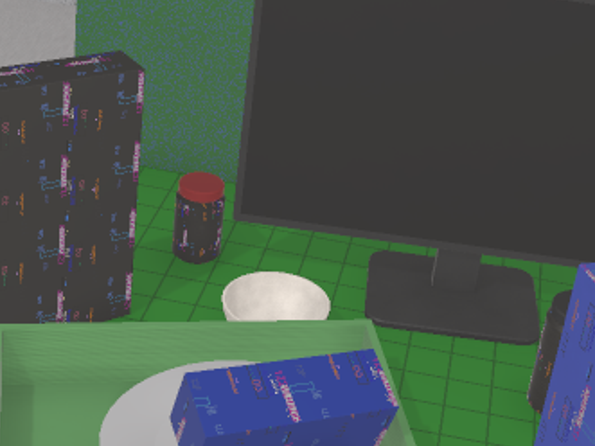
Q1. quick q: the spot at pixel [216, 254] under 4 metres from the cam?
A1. Yes.

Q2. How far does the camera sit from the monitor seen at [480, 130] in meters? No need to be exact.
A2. 1.5

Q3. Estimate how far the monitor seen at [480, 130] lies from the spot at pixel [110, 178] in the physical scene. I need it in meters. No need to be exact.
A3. 0.4

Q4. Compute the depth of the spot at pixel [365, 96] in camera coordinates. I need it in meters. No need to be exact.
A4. 1.5

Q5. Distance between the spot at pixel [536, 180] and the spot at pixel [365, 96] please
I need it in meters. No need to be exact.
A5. 0.2

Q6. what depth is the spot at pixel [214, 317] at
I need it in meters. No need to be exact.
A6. 1.6

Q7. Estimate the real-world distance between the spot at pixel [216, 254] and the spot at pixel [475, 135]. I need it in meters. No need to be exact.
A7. 0.4

